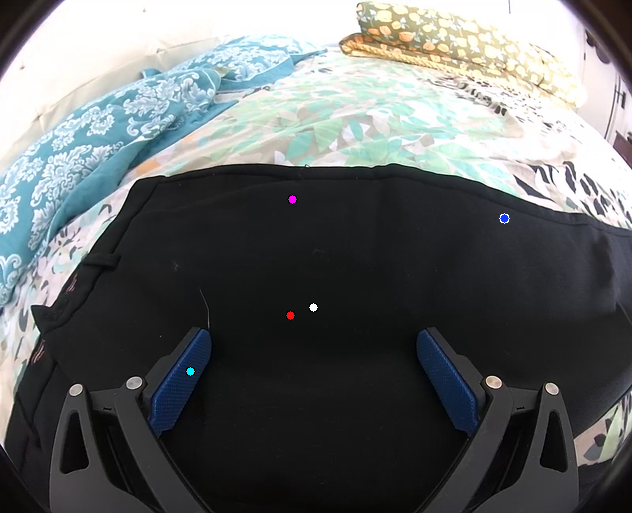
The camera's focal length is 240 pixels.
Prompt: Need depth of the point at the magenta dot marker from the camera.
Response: 14.7 centimetres

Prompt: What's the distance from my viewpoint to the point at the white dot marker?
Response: 10.7 centimetres

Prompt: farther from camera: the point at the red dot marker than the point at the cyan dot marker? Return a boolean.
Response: true

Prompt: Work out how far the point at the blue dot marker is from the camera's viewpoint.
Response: 12.2 centimetres

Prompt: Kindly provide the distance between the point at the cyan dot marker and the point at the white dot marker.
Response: 6.0 centimetres

